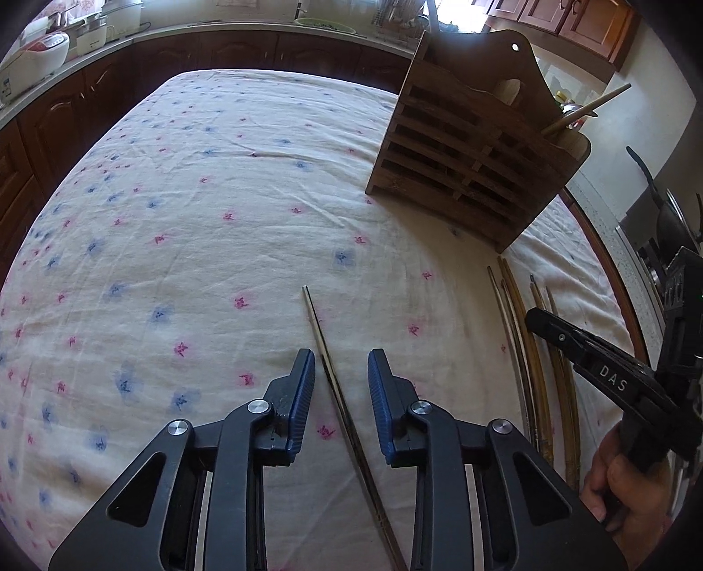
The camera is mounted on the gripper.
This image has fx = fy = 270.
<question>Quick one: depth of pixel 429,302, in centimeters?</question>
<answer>16.4 cm or so.</answer>
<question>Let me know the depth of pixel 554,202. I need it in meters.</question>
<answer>I'd estimate 0.368 m.</answer>
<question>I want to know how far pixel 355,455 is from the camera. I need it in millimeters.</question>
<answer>Estimated at 107 mm.</answer>
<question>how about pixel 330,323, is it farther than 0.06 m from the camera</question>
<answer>yes</answer>
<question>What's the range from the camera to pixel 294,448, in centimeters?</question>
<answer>That's 6.8 cm.</answer>
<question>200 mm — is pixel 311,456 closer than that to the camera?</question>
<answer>yes</answer>
